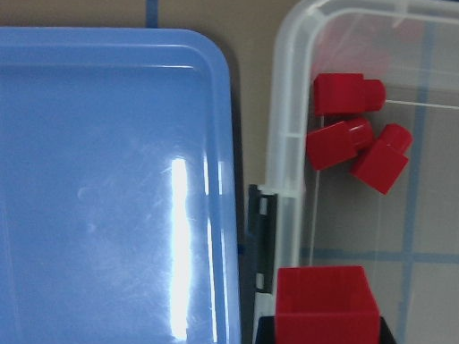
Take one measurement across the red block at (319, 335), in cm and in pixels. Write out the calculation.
Real size: about 3.1 cm
Edges: (276, 335), (378, 335)
Size in pixels = 378 - 276 = 102 px
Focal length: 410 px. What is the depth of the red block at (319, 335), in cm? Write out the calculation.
Distance from the camera = focal length * real size / size in pixels = 410 * 3.1 / 102 = 12.5 cm
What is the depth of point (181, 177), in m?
0.367
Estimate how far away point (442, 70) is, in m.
0.328
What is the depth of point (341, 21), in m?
0.213
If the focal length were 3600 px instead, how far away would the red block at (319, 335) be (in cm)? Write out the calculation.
Distance from the camera = focal length * real size / size in pixels = 3600 * 3.1 / 102 = 109.4 cm
